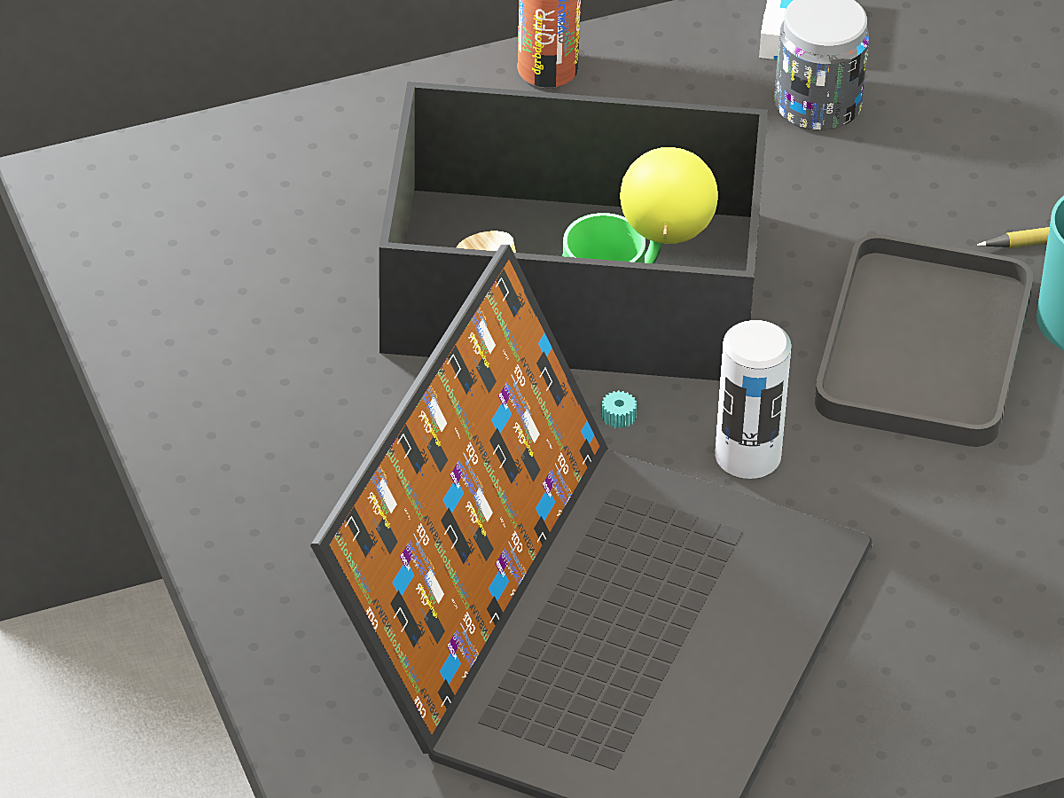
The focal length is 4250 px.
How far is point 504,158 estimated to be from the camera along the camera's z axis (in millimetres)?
3576

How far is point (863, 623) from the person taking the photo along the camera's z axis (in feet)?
10.782

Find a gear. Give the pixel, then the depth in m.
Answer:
(619, 410), 3.420 m

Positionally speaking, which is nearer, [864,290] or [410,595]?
[410,595]

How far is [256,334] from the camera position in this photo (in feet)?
11.457

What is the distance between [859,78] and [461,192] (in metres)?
0.358

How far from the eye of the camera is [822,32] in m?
3.615

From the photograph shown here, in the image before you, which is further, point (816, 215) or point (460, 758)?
point (816, 215)

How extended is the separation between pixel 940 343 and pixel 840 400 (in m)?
0.123

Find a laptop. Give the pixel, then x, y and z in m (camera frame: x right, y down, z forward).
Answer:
(571, 580), at (0.031, 0.140, 3.294)

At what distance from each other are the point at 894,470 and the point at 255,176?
622 millimetres

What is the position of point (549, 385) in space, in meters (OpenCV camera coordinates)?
(0.014, -0.011, 3.323)

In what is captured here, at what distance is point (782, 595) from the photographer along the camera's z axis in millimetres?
3289

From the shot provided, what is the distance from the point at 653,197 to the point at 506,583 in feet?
1.160

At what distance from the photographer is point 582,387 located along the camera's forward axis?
3457 mm

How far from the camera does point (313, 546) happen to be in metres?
3.064

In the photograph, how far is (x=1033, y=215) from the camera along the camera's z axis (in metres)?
3.611

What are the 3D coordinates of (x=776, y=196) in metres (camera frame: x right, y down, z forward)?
(0.208, -0.173, 3.621)
